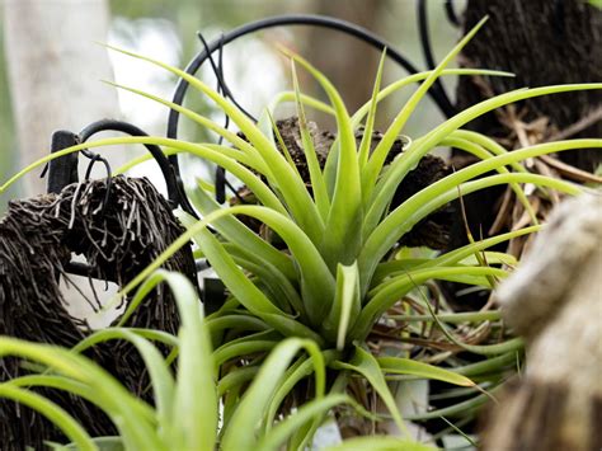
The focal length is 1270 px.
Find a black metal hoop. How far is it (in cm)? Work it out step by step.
Location: (296, 22)
Opposite edges: (187, 70), (395, 50)
Size in the image = sqrt((395 - 187)**2 + (70 - 50)**2) = 209 px
Actual size ~ 17.0 cm
Depth = focal length * actual size / size in the image = 1270 * 17.0 / 209 = 103.3 cm
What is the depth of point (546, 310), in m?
0.605
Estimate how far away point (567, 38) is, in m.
1.121
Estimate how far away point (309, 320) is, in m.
0.808
